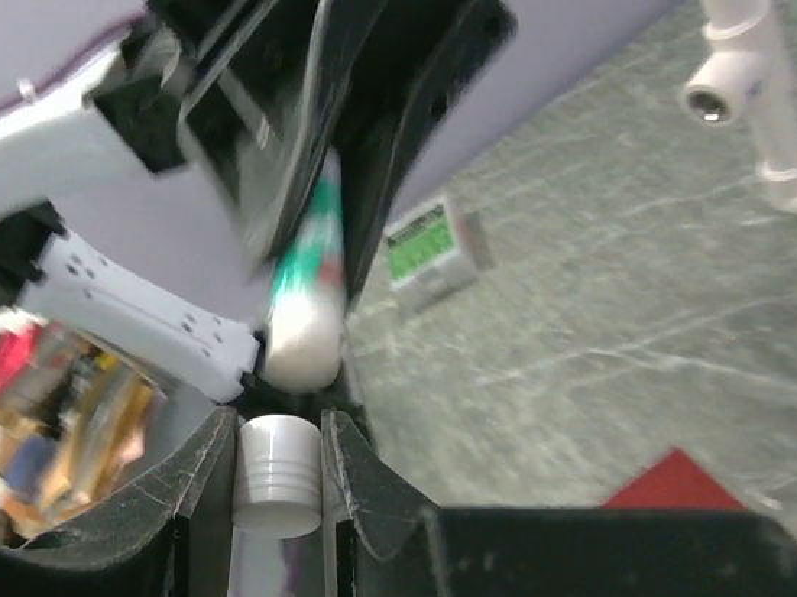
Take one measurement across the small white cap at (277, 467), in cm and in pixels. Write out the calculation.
Real size ≈ 2.6 cm
Opposite edges: (277, 415), (277, 537)
Apparent size = 537 − 415 = 122 px
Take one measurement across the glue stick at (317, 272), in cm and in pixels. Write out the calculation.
Real size ≈ 1.8 cm
Opposite edges: (276, 268), (343, 275)
Apparent size = √((343 − 276)² + (275 − 268)²) = 67 px
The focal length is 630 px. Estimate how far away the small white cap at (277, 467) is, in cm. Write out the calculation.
Depth = focal length × real size / apparent size = 630 × 2.6 / 122 = 13.4 cm
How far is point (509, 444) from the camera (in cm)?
52.7
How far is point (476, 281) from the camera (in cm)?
65.7
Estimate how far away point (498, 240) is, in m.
0.67
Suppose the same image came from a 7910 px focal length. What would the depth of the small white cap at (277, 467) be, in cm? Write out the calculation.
Depth = focal length × real size / apparent size = 7910 × 2.6 / 122 = 168.6 cm
